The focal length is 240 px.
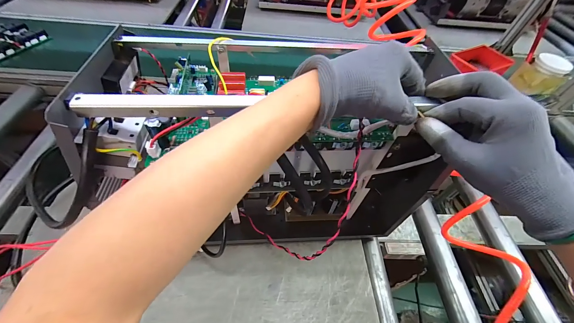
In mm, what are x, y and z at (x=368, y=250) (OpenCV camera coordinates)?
(159, 175, 476)

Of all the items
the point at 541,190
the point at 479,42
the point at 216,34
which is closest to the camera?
the point at 541,190

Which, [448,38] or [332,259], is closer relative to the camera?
[332,259]

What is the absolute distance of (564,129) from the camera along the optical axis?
77.6cm

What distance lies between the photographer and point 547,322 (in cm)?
42.7

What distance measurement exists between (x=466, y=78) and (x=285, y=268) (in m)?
0.38

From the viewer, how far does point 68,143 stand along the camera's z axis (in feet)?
0.74

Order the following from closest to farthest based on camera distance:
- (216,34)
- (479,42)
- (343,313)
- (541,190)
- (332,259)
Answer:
(541,190) < (343,313) < (332,259) < (216,34) < (479,42)

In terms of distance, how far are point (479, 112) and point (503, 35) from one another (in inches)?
44.65

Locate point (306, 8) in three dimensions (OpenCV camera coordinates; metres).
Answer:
(0.090, -0.697, 1.100)

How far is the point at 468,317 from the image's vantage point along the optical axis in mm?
420

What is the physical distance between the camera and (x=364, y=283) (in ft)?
1.39

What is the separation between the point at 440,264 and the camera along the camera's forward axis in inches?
18.84

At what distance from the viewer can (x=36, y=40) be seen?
2.528 feet

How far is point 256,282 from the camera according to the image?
413 millimetres

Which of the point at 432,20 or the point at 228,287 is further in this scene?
the point at 432,20

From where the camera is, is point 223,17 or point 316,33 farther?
point 316,33

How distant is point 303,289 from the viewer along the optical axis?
0.41 meters

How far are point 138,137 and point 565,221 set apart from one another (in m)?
0.40

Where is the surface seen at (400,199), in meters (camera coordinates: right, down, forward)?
(0.196, 0.066, 0.419)

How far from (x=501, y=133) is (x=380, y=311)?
1.139ft

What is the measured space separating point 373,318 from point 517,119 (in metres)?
0.35

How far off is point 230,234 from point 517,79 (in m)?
1.07
